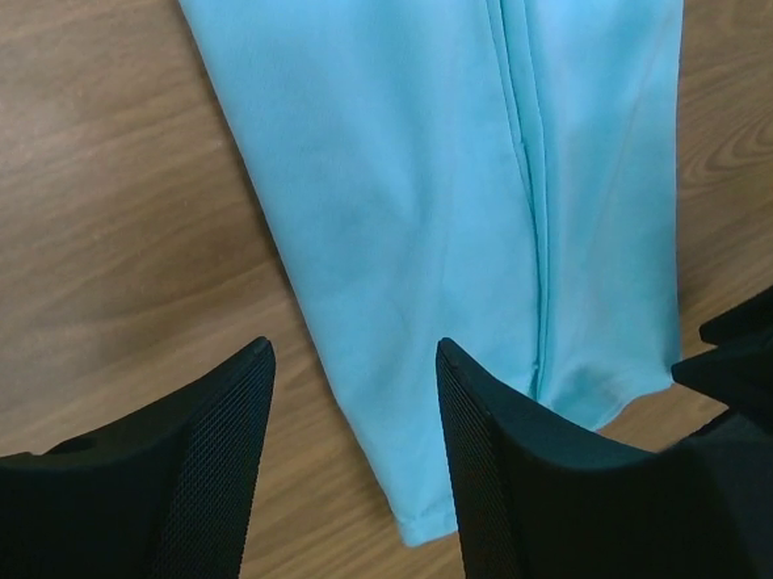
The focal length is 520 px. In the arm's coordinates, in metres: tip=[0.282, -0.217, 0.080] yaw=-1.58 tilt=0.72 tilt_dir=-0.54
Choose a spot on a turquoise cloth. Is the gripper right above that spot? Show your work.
Turquoise cloth: at (453, 128)
Where the gripper would land: (295, 294)
Gap right in the picture ≈ 0.069 m
Gap up in the picture ≈ 0.063 m
Picture right, in the arm's axes = (cos(yaw), sin(yaw)) = (cos(-1.58), sin(-1.58)) = (-0.009, -1.000)
Picture up, in the arm's axes = (-sin(yaw), cos(yaw)) = (1.000, -0.009)
Move = gap right · picture right + gap up · picture up = 0.069 · (-0.009, -1.000) + 0.063 · (1.000, -0.009) = (0.062, -0.070) m
New position = tip + move = (0.282, -0.217) + (0.062, -0.070) = (0.344, -0.287) m
Length of the move = √(0.062² + (-0.070)²) = 0.094 m
Lined up (within 0.02 m)? 0.094 ≥ 0.02, so no
